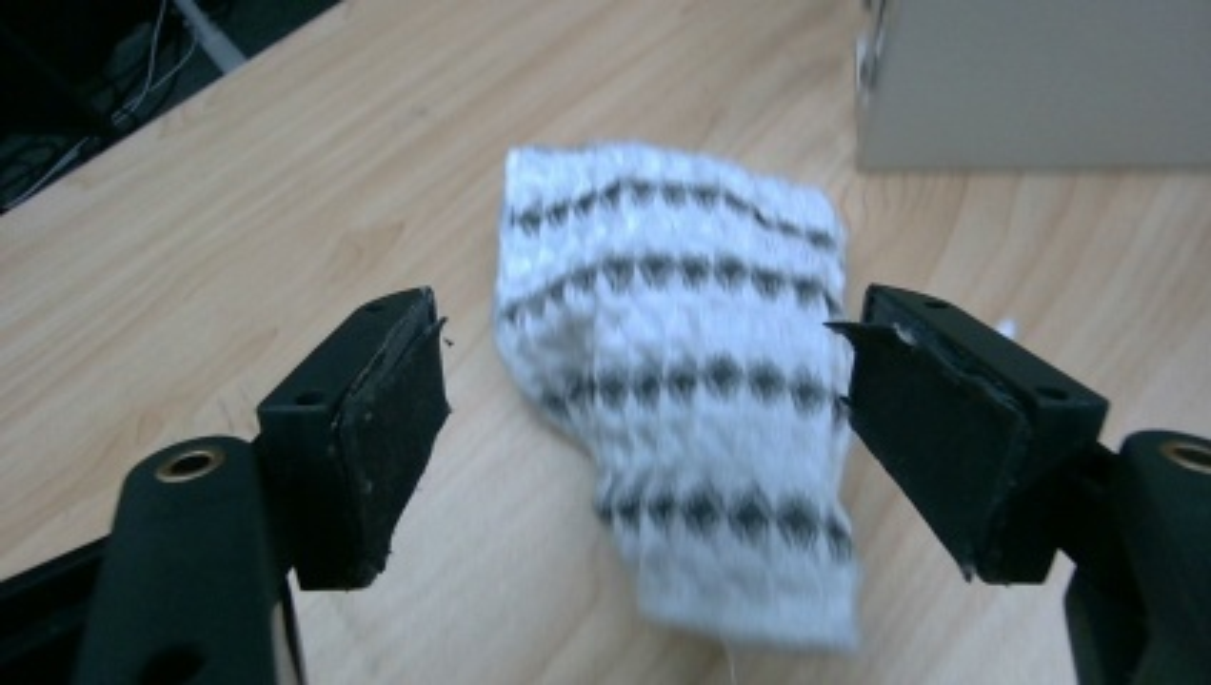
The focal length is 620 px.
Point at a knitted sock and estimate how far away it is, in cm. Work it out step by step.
Pixel: (669, 281)
Endpoints: (667, 153), (680, 627)
Size in pixels = √((680 − 667)² + (627 − 153)²) = 474 px
Physical size ≈ 15.7 cm
Depth = focal length × physical size / size in pixels = 620 × 15.7 / 474 = 20.5 cm
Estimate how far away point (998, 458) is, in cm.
7.5
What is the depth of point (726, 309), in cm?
18.8
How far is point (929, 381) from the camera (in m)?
0.087
